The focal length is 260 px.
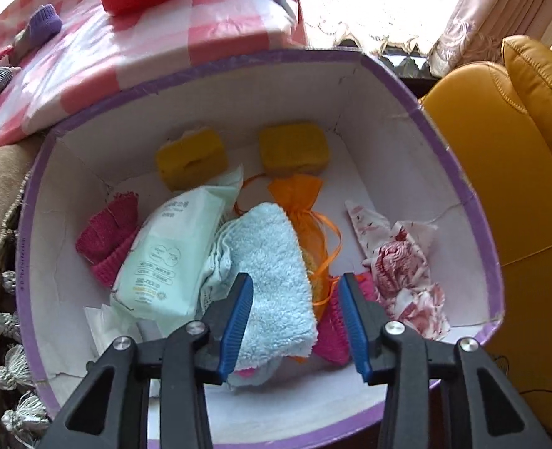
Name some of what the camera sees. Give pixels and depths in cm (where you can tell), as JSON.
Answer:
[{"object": "light blue towel", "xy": [267, 263], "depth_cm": 15.2}, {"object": "purple-rimmed box", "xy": [451, 163], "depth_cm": 13.9}, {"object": "red-and-white patterned cloth", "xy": [400, 271], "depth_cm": 17.5}, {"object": "orange mesh pouch", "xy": [299, 201]}, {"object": "pale green wipes pack", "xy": [167, 254], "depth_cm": 15.9}]

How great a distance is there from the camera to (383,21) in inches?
25.10

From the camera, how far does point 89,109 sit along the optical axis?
15.4 cm

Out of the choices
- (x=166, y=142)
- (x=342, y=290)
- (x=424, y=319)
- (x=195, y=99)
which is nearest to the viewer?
(x=342, y=290)

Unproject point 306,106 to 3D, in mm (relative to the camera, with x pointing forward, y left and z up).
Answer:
(233, -29, 116)

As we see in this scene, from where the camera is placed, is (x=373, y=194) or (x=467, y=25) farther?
(x=467, y=25)

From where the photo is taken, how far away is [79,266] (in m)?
0.184

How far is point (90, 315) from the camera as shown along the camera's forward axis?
0.175 meters

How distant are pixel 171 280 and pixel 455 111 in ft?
1.641

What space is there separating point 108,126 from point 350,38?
1001mm

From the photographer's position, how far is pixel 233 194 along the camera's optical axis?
0.612 ft

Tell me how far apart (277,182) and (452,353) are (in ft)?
0.660

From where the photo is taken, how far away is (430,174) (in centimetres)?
16.1

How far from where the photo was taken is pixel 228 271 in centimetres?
15.7

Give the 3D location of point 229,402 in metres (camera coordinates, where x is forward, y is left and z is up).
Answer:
(0.158, 0.038, -0.135)

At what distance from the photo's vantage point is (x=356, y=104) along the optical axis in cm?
21.6

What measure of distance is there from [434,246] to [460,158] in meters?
0.318
